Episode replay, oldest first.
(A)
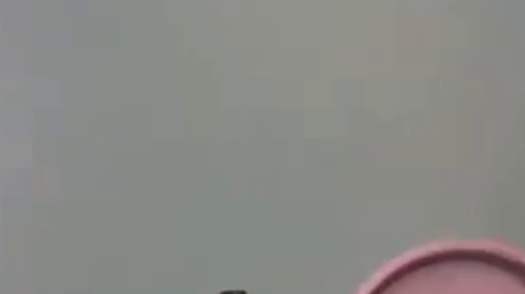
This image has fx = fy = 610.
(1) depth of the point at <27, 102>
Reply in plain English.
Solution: Maybe 23.6 centimetres.
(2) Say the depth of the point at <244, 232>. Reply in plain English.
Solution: The point at <244, 232> sits about 20.4 centimetres away.
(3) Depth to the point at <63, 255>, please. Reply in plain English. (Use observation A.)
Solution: Depth: 20.9 centimetres.
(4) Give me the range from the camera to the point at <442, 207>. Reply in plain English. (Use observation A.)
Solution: Somewhere near 19.9 centimetres.
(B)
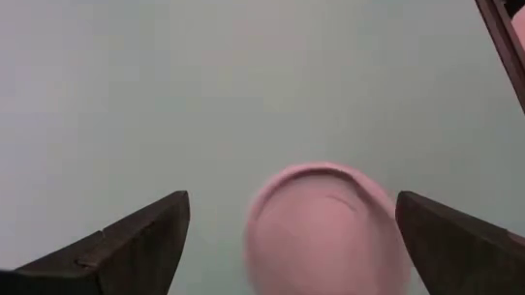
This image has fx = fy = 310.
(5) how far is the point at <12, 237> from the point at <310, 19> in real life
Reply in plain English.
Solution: It comes to 22.5 centimetres.
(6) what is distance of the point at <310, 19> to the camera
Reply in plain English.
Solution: Depth: 22.5 centimetres.
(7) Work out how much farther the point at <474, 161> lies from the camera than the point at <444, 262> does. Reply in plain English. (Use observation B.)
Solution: Looks like 10.9 centimetres.
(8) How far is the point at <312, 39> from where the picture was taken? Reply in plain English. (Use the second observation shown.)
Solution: Approximately 21.8 centimetres.
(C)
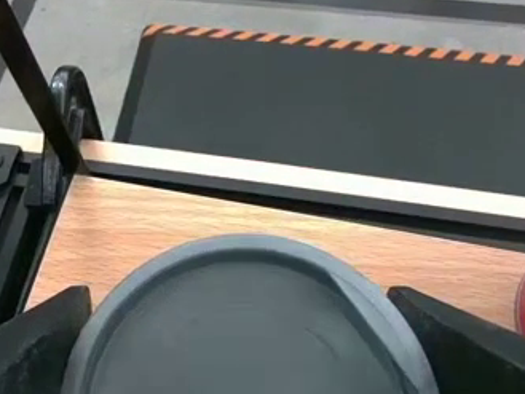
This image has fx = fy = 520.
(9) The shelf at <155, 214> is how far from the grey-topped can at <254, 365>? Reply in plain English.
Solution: Around 12.2 centimetres, point to point.
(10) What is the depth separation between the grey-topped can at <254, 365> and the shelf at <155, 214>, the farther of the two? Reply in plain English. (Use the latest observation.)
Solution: Approximately 11.2 centimetres.
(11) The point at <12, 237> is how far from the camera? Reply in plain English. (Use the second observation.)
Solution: 16.5 centimetres, roughly.
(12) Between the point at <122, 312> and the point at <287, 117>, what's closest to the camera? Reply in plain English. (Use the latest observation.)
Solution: The point at <122, 312> is nearer.
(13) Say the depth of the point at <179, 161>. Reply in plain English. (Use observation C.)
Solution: Roughly 26.8 centimetres.
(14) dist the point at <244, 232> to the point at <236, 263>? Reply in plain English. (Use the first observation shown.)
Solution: Estimated: 1.0 centimetres.
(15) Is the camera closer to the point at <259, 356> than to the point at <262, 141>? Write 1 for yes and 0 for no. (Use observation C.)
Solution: 1
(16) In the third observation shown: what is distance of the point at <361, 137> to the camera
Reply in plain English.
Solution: I'd say 129.3 centimetres.
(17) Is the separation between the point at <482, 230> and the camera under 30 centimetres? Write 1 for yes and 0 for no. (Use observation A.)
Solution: 1
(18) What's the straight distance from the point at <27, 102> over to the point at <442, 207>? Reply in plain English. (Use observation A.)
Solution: It's about 14.8 centimetres.
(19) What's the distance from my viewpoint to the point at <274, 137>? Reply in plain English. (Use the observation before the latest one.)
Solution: Estimated at 19.1 centimetres.
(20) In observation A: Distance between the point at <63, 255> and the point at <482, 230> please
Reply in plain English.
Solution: About 13.5 centimetres, straight-line.
